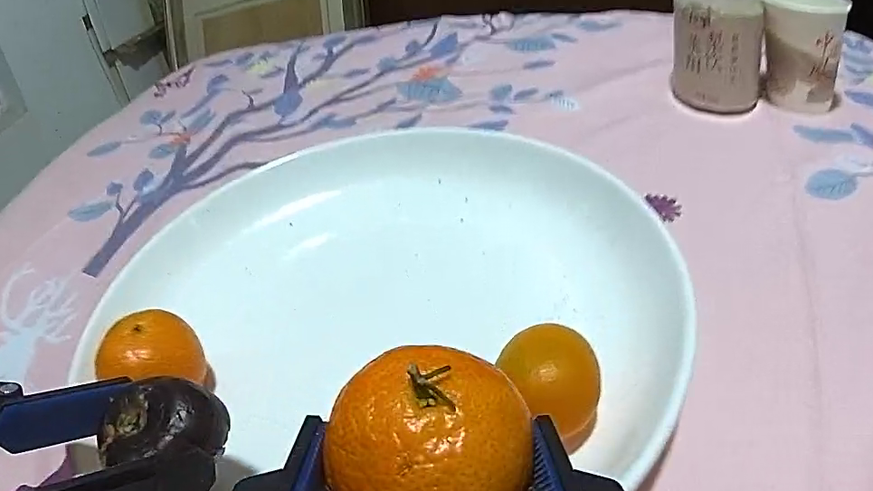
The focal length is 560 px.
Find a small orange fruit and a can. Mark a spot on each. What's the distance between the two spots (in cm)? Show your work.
Small orange fruit: pixel (429, 430), depth ~ 10.0 cm
Can: pixel (716, 5), depth ~ 28.9 cm
Gap across the image ~ 27.6 cm
Depth gap = 28.9 - 10.0 = 18.9 cm
Total distance = sqrt(gap across the image**2 + depth gap**2) = sqrt(27.6**2 + 18.9**2) = 33.5 cm
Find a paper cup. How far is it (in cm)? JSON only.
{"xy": [806, 18], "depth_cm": 27.2}
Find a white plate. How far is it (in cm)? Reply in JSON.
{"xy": [348, 250], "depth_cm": 28.2}
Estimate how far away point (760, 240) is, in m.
0.242
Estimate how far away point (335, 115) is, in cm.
42.6
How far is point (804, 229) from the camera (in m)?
0.239
